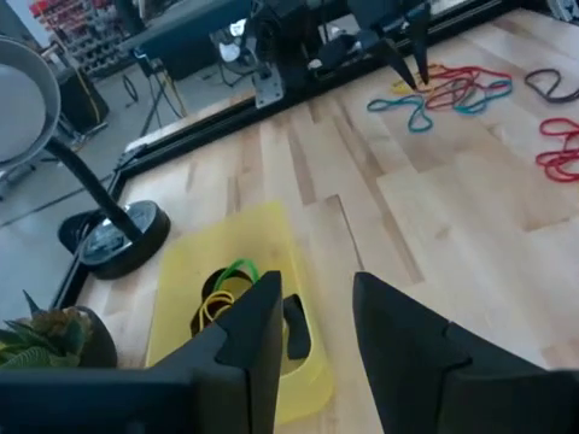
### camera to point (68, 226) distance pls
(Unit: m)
about 0.598 m

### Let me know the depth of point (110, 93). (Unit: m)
about 4.553 m

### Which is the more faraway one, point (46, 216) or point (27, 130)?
point (46, 216)

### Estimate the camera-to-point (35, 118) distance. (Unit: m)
about 0.380 m

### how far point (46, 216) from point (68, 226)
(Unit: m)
about 2.962 m

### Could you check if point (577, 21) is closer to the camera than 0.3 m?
no

